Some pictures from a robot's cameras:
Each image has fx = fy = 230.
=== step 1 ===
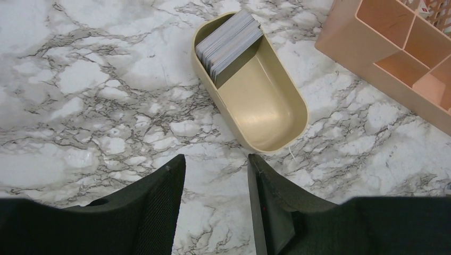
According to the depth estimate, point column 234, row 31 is 281mm from the camera.
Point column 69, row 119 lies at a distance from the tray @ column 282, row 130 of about 285mm.
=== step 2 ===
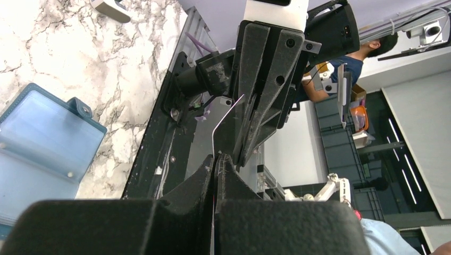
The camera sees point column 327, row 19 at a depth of 264mm.
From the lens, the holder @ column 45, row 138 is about 258mm away.
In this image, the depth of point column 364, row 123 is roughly 2438mm.
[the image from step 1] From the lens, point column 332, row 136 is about 368mm away.
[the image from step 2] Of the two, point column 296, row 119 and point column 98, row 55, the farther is point column 296, row 119.
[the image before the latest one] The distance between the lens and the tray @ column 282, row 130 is 344mm.
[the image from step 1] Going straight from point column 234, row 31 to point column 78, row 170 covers 257mm.
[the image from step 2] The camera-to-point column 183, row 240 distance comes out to 52mm.
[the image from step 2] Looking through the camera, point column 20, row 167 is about 230mm away.
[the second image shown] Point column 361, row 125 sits 2452mm from the camera.
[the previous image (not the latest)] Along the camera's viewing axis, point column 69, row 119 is 284mm out.
